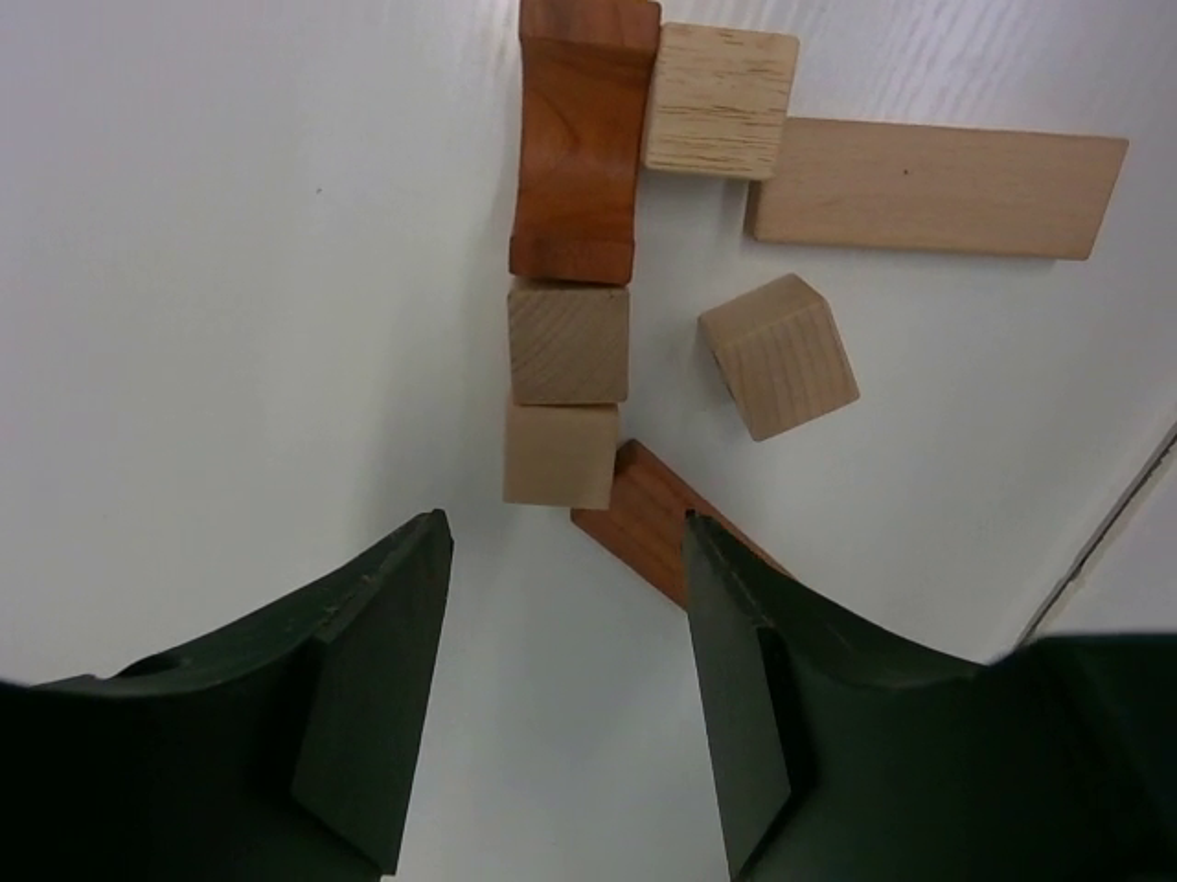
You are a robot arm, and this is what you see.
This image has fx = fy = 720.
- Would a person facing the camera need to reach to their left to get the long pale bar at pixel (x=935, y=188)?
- Yes
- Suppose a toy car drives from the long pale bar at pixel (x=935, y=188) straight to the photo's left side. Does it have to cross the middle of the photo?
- Yes
